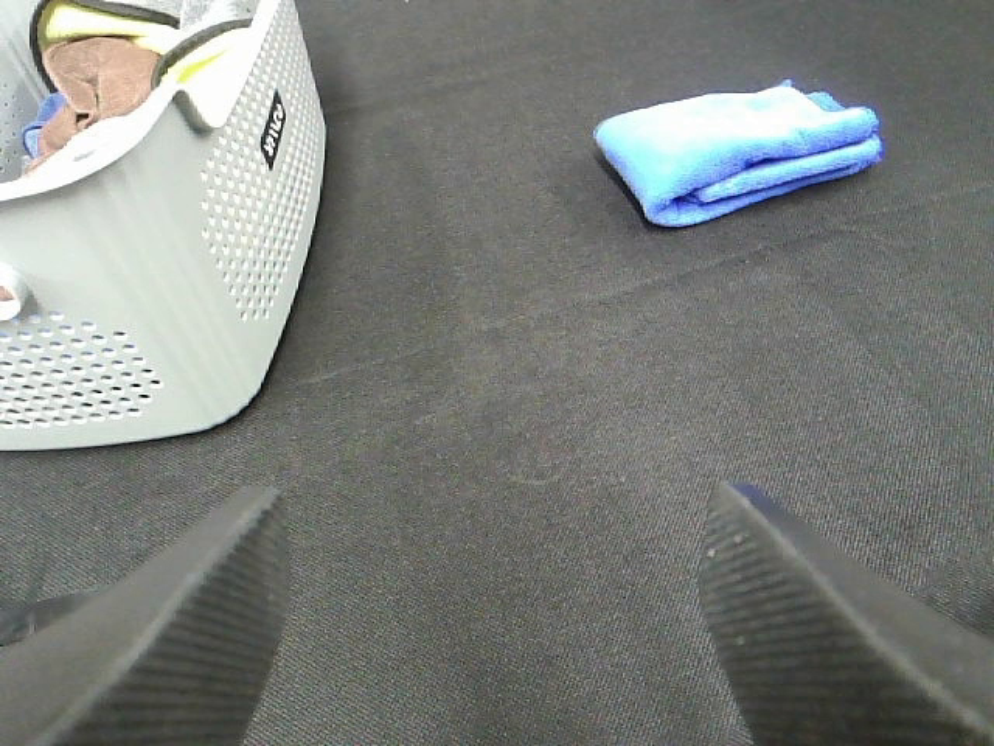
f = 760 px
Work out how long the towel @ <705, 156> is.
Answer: ~0.165 meters
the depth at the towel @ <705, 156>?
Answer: ~0.490 meters
